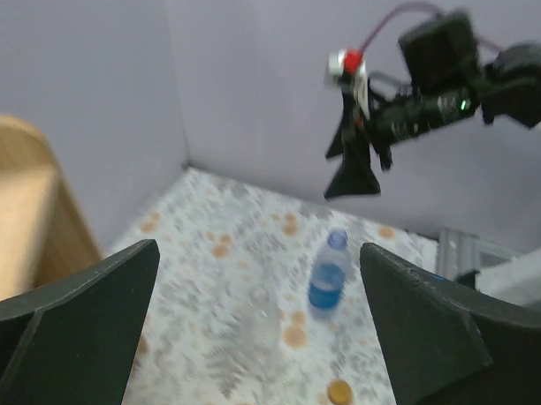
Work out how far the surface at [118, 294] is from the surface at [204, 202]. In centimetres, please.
83.7 centimetres or so.

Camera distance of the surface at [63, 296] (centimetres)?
Its depth is about 8.0 centimetres.

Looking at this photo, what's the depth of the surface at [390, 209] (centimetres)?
It's roughly 90.4 centimetres from the lens.

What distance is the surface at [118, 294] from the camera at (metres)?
Its depth is about 0.107 metres.

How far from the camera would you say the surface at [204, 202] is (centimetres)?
It's roughly 93.3 centimetres from the lens.

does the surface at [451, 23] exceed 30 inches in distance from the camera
no

